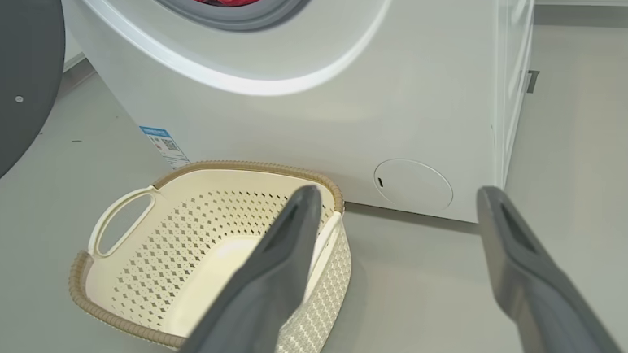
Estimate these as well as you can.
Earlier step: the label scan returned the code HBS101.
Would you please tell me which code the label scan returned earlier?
The label scan returned the code HBS101.

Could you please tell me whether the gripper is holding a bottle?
No, the gripper is not holding a bottle.

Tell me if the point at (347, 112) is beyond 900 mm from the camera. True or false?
false

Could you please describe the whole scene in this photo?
A cream-coloured basket with a tan rim and perforated sides sits on a light grey floor in front of a white front-loading washing machine. The machine's round door is open, and something red is partly visible inside. Two grey gripper fingers reach into view from the bottom of the photo.

